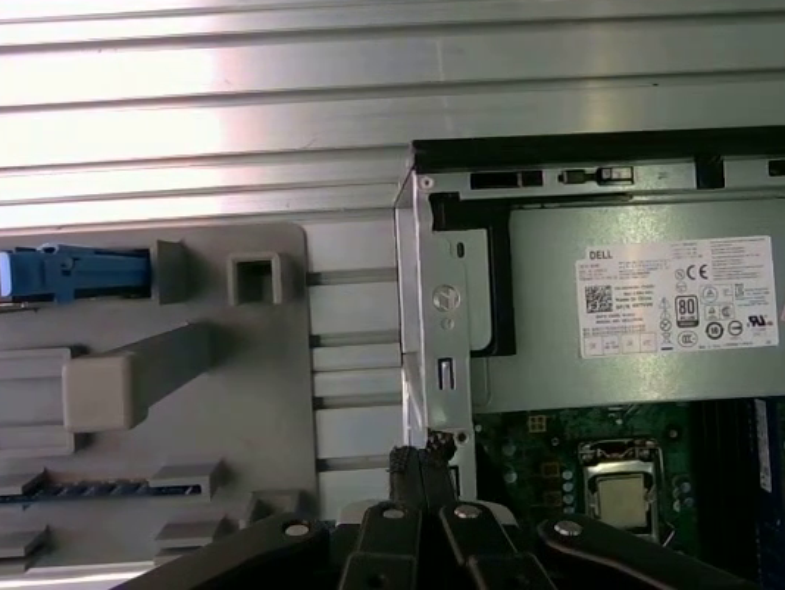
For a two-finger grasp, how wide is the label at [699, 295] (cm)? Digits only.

4.1

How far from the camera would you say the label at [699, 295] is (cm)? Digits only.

22.1

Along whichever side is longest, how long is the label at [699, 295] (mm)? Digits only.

77

